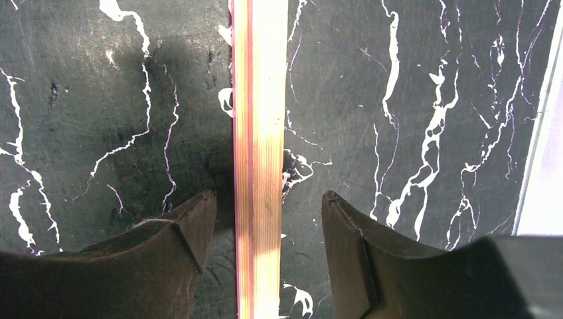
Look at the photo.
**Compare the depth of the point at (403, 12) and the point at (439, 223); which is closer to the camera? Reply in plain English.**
The nearer one is the point at (403, 12).

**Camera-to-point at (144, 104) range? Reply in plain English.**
13 centimeters or so.

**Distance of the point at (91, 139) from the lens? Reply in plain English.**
The point at (91, 139) sits about 13 centimeters away.

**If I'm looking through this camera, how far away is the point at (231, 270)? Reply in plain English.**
I'd estimate 17 centimeters.

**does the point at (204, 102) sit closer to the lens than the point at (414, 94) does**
Yep.

